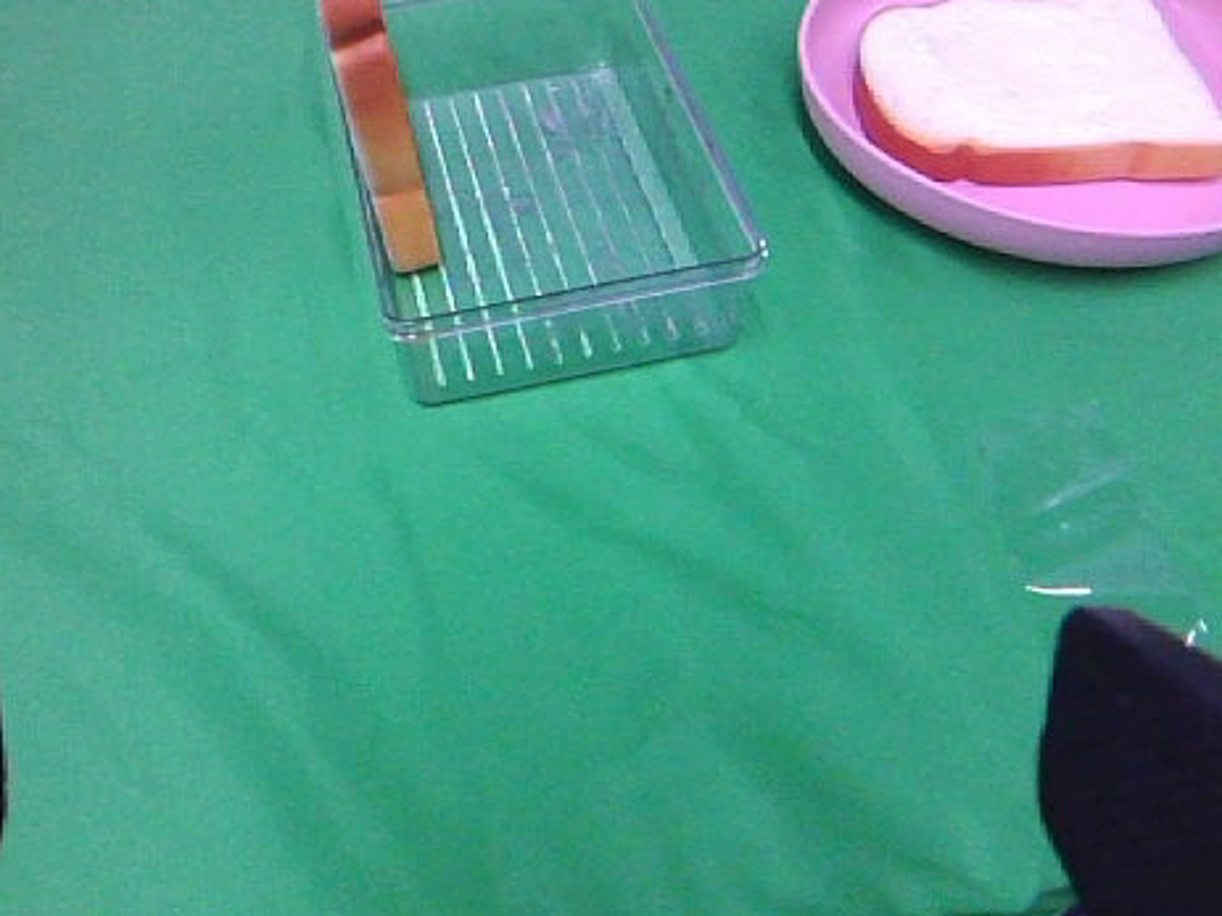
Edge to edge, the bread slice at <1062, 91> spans 133 mm.
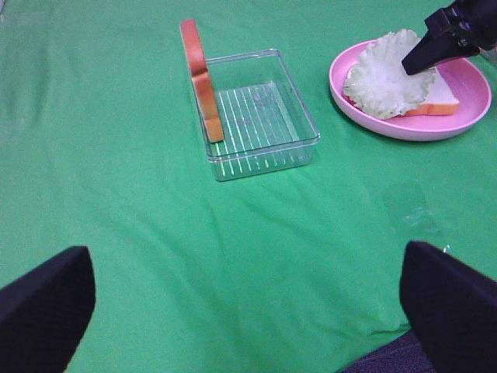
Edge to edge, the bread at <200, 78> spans 21 mm.
